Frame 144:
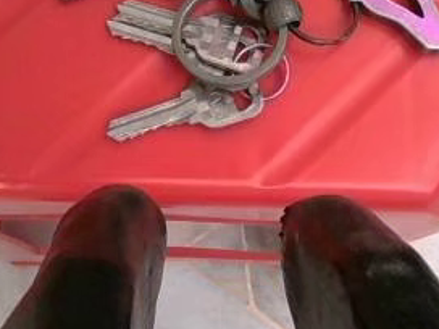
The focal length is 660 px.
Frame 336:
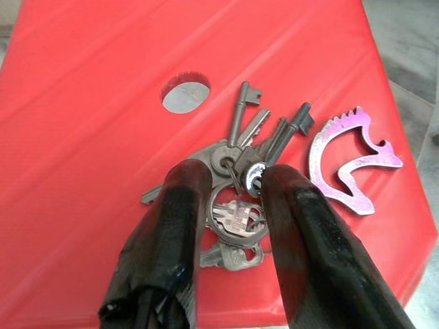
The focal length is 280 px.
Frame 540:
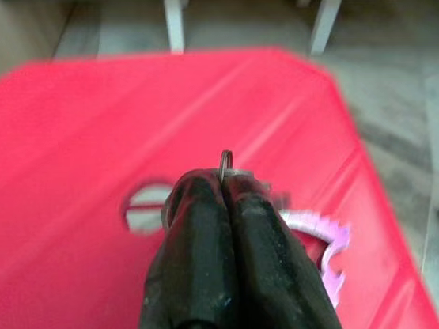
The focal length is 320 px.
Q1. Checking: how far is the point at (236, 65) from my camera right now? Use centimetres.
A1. About 23.6 centimeters from the camera.

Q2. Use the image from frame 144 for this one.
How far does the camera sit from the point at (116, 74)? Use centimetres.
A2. 19.6 centimeters or so.

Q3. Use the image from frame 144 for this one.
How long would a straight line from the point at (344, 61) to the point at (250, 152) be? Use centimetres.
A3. Close to 4.0 centimeters.

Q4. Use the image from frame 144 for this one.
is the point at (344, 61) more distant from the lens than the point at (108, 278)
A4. yes

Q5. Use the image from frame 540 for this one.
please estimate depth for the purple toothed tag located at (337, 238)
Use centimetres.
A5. It's 15.9 centimeters away.

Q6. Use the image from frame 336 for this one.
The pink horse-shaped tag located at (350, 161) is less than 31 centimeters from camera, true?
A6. yes

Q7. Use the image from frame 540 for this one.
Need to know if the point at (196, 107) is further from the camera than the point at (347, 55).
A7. no

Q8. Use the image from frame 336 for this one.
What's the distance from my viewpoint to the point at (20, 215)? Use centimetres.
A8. Approximately 13.3 centimeters.

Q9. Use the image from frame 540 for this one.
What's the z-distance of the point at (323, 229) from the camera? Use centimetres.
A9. 16.1 centimeters.

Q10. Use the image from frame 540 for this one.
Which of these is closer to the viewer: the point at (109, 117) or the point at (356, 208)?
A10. Should be the point at (356, 208).

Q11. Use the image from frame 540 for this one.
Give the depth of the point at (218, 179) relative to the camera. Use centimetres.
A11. That's 9.1 centimeters.

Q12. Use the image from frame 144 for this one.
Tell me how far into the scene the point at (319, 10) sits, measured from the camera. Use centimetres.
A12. About 20.0 centimeters.

